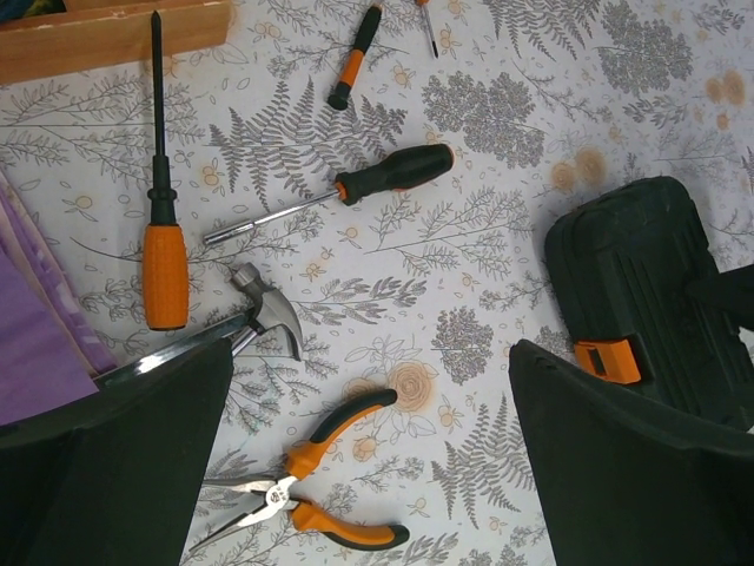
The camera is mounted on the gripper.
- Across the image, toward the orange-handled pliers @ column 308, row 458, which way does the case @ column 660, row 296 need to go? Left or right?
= left
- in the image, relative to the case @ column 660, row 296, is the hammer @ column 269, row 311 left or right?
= left
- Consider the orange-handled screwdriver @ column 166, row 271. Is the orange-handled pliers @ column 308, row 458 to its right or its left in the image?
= right
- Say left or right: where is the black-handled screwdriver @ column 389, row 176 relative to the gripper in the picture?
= right
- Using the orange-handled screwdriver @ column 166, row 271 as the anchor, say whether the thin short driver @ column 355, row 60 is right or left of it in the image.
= right
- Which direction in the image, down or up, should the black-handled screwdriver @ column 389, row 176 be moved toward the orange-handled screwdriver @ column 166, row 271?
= down
